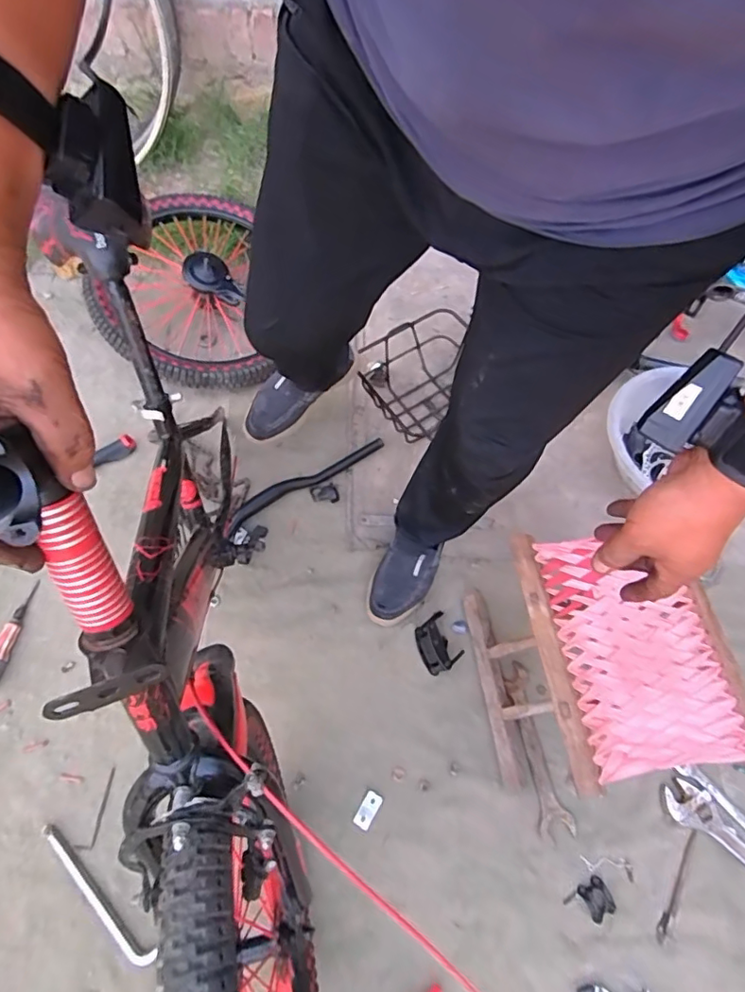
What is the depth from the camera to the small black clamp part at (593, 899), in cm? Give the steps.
Edge pixels: (588, 878), (612, 915)
True span across the line of sight ≈ 6.5 cm
Apparent span = √((612 − 588)² + (915 − 878)²) = 44 px
Focal length ≈ 540 px
Depth = focal length × true span / apparent span = 540 × 6.5 / 44 = 79.8 cm
